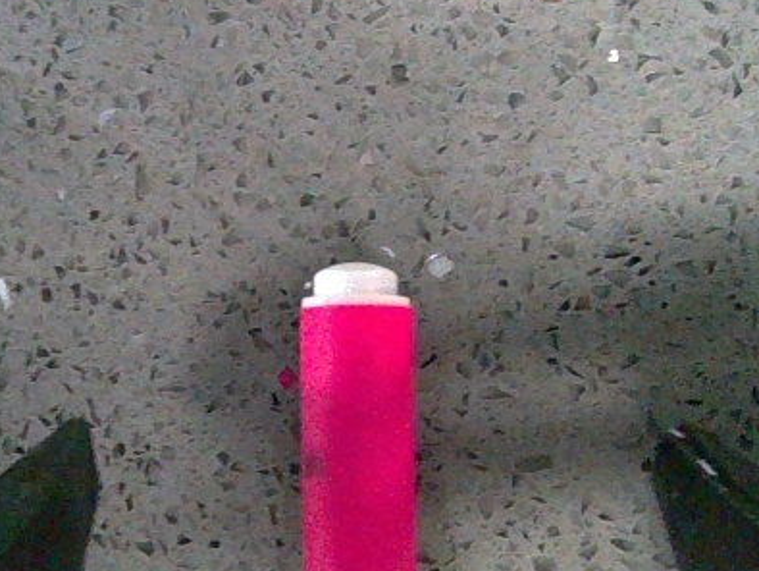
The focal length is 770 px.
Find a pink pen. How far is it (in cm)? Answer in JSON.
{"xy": [359, 332], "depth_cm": 10.0}
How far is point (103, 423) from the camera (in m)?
0.12
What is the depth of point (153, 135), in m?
0.12
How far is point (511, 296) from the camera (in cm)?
10.7
